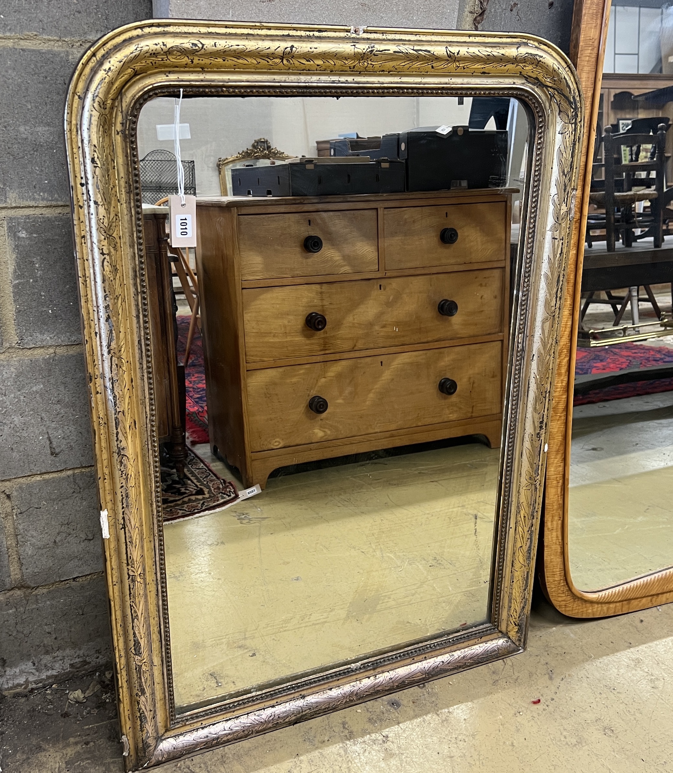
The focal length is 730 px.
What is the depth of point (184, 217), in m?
1.226
